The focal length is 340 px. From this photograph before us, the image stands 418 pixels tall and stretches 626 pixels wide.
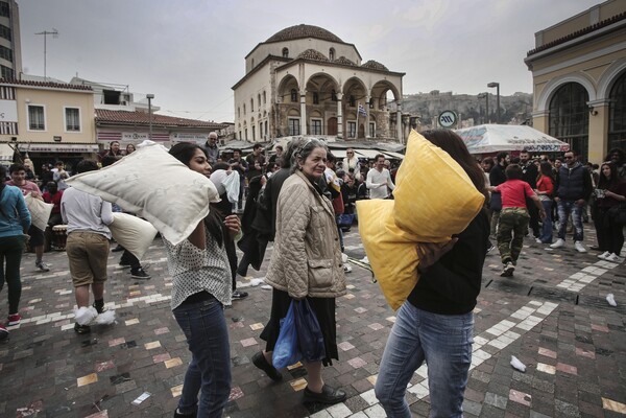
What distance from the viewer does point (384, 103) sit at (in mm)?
41344

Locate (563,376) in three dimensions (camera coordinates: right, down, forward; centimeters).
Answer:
(219, 146, 301)

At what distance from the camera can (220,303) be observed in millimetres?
2062

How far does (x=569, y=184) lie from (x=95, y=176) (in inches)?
359

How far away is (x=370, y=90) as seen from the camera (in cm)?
3634

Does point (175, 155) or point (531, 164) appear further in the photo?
point (531, 164)

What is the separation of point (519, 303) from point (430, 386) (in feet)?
12.1

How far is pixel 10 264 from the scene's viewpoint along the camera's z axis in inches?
160

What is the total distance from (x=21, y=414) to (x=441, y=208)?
340cm

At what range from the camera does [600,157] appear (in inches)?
660

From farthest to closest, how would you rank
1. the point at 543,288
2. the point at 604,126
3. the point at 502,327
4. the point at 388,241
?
1. the point at 604,126
2. the point at 543,288
3. the point at 502,327
4. the point at 388,241

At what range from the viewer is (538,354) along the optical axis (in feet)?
11.1

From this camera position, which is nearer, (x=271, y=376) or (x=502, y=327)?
(x=271, y=376)

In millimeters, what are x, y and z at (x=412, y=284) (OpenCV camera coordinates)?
(430, 326, 1485)

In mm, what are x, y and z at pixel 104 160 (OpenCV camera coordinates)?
(-3022, -704, 5000)

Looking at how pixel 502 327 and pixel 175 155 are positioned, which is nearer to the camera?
pixel 175 155

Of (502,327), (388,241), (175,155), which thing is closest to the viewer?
(388,241)

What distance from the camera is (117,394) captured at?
2.83 m

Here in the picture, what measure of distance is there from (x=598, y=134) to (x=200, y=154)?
20773 millimetres

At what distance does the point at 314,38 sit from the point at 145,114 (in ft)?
67.3

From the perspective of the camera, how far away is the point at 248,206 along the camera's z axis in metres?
4.46

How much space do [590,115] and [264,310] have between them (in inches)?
780

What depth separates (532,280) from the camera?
18.3ft
